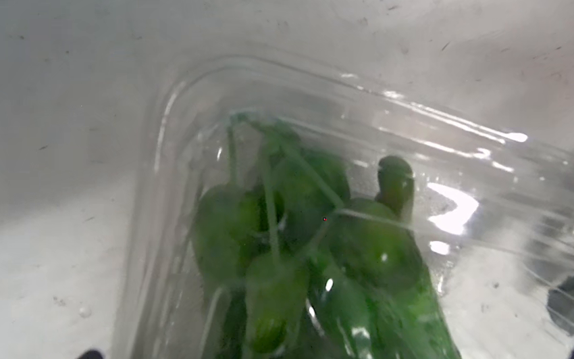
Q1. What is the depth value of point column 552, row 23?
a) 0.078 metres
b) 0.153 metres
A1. b

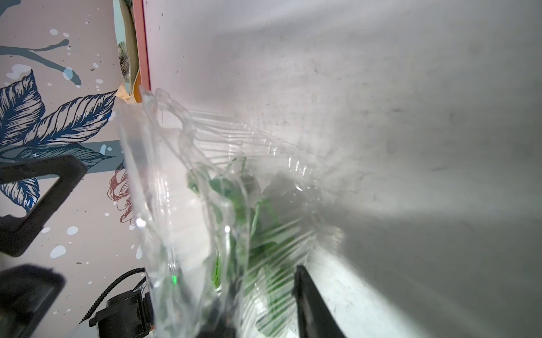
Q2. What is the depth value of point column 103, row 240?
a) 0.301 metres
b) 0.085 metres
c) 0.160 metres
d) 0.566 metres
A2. d

